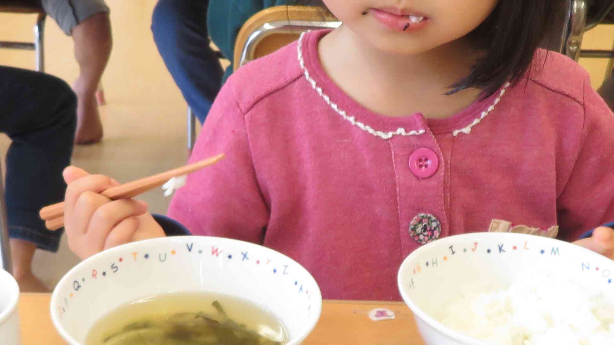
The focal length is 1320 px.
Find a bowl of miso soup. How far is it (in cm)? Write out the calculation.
Location: (188, 320)
Opposite edges: (50, 315), (316, 322)
Apparent size = √((316 − 50)² + (322 − 315)²) = 266 px
Actual size ≈ 13.7 cm
Depth = focal length × actual size ÷ apparent size = 1320 × 13.7 ÷ 266 = 68.0 cm
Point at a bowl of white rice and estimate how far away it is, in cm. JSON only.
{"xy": [526, 310], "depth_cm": 70.1}
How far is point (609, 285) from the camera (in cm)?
71.5
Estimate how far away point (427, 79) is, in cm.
87.8
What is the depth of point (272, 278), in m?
0.701
